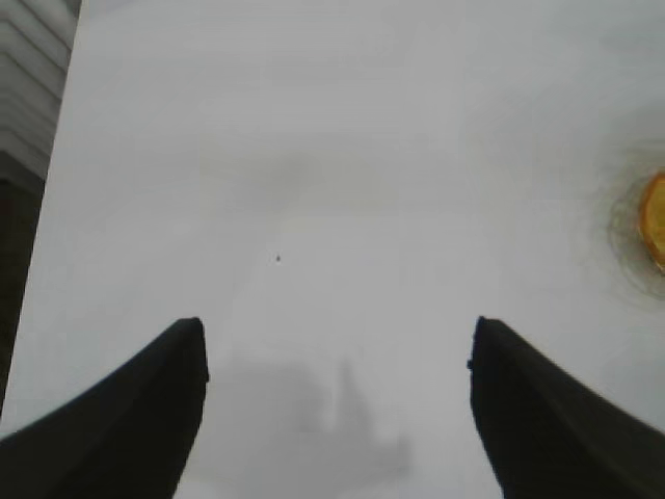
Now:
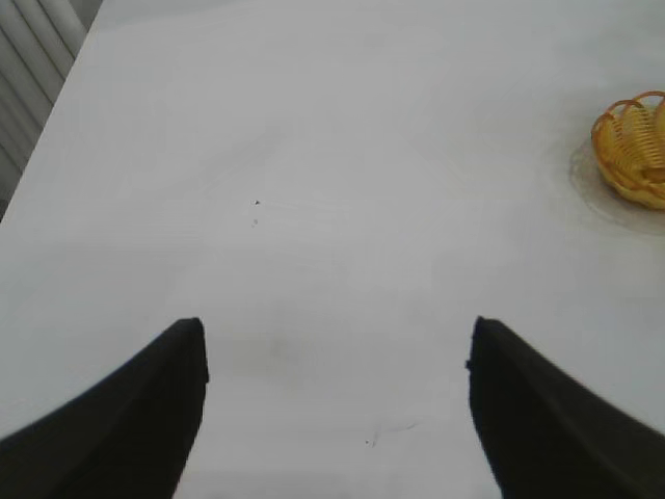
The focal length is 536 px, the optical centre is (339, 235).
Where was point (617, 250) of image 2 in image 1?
[646, 329]
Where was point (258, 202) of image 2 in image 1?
[278, 258]
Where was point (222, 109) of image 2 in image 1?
[237, 133]
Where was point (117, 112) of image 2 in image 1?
[126, 136]
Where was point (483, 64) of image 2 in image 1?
[527, 71]
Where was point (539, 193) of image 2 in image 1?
[572, 255]
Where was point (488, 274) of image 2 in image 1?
hidden
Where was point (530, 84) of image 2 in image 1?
[578, 101]
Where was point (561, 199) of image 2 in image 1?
[595, 262]
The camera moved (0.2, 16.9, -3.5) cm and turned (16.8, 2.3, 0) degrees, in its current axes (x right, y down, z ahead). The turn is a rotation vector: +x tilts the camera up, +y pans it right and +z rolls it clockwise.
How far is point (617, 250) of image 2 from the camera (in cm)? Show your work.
In image 1: (646, 329)
Lens distortion: small
Corrected for the turn = (646, 329) rotated by (-16.8, -2.3, 0) degrees = (647, 501)
Parallax in y = 501 - 250 = 251 px
Pixels from centre = 501 - 235 = 266 px
Depth = (focal length * move down - pixels from centre * move ahead) / parallax = (536 * 16.9 - 266 * (-3.5)) / 251 = (9058.4 - (-931)) / 251 = 9989.4 / 251 = 39.8 cm
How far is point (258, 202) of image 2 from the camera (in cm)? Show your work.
In image 1: (278, 258)
Lens distortion: small
Corrected for the turn = (278, 258) rotated by (-16.8, -2.3, 0) degrees = (252, 423)
Parallax in y = 423 - 202 = 221 px
Pixels from centre = 423 - 235 = 188 px
Depth = (focal length * move down - pixels from centre * move ahead) / parallax = (536 * 16.9 - 188 * (-3.5)) / 221 = (9058.4 - (-658)) / 221 = 9716.4 / 221 = 44.0 cm
